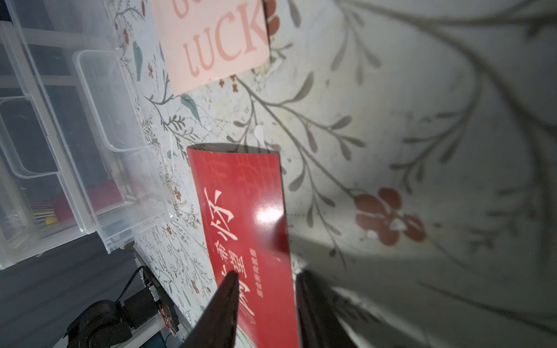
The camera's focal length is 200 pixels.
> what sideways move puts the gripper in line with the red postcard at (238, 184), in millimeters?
19 millimetres to the left.
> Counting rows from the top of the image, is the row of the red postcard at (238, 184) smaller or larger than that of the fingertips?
Smaller.
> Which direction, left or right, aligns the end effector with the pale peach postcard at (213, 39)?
Left.
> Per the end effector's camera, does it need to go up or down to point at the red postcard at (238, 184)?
Up.
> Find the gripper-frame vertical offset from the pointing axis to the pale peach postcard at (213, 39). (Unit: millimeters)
99 millimetres up.
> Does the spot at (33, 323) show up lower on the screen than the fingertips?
Yes.
